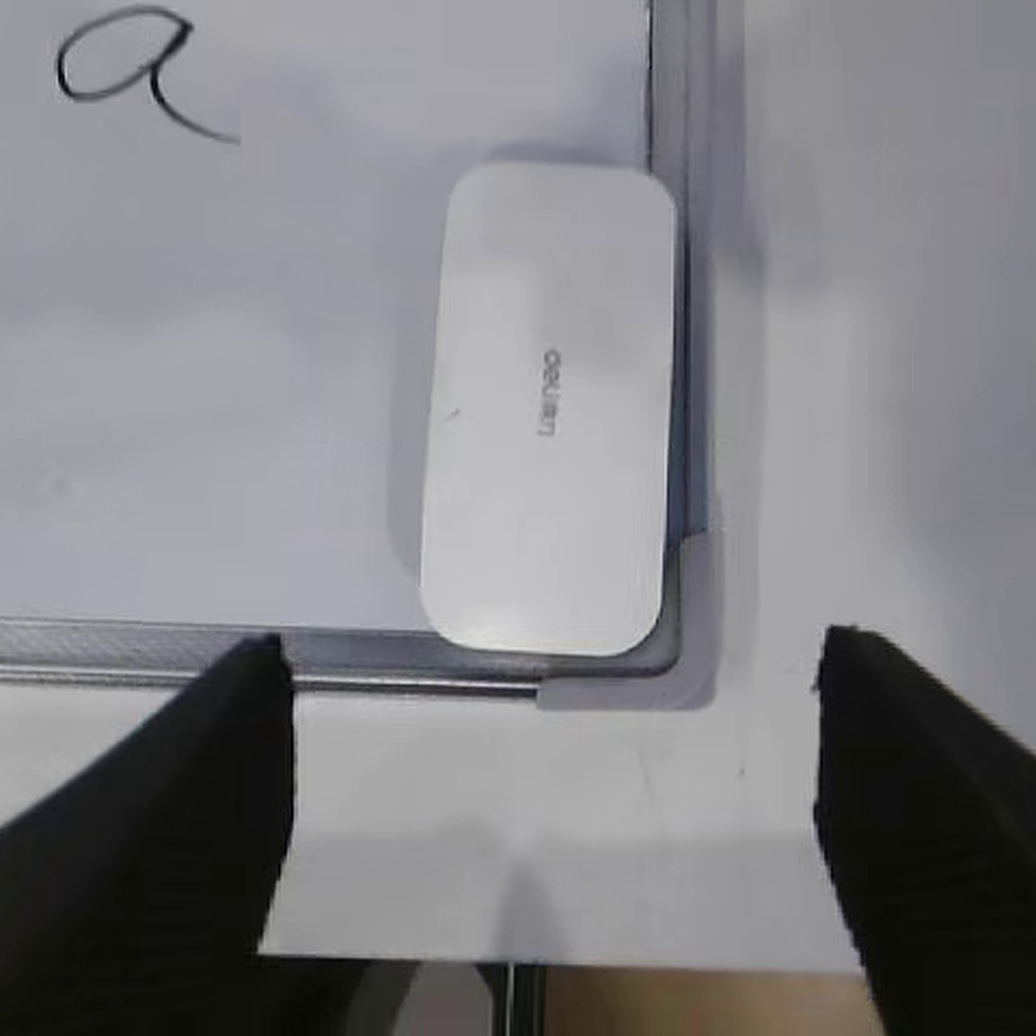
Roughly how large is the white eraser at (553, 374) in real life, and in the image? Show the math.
Actual size ≈ 12.9 cm
Edges: (536, 653), (567, 167)
Size in the image = √((567 − 536)² + (653 − 167)²) = 487 px
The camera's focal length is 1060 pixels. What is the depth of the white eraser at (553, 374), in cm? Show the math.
Depth = focal length × actual size / size in the image = 1060 × 12.9 / 487 = 28.1 cm
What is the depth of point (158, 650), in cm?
28.9
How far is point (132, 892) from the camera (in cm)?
7.7
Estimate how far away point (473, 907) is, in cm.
28.9
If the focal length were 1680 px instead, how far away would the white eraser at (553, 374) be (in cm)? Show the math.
Depth = focal length × actual size / size in the image = 1680 × 12.9 / 487 = 44.5 cm
